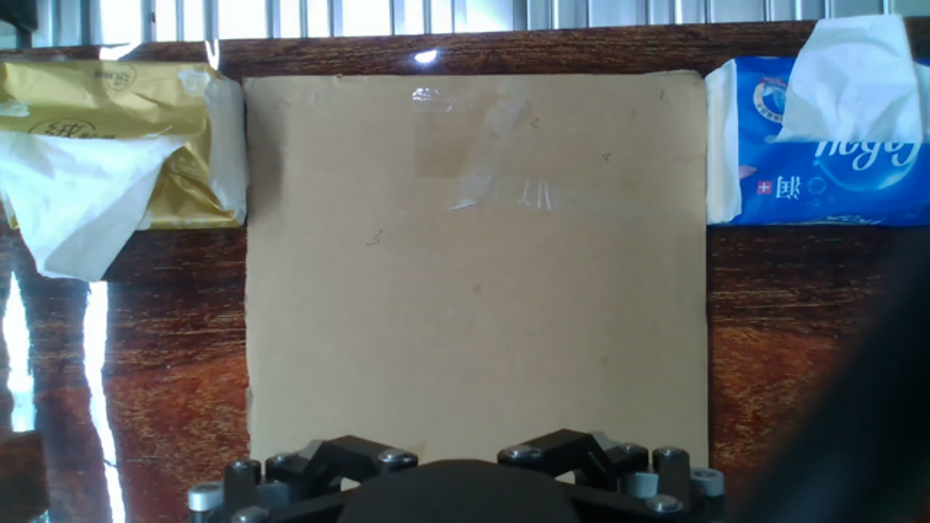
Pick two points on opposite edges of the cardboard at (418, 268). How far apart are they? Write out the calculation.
Real size ≈ 28.7 cm
Endpoints: (247, 268), (704, 268)
Size in the image = 704 − 247 = 457 px
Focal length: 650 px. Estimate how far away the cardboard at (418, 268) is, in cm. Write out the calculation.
Depth = focal length × real size / size in the image = 650 × 28.7 / 457 = 40.8 cm
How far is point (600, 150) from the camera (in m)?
0.41
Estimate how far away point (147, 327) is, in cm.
41.2
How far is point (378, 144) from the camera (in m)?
0.41
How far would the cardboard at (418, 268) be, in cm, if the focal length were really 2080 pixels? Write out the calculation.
Depth = focal length × real size / size in the image = 2080 × 28.7 / 457 = 130.6 cm
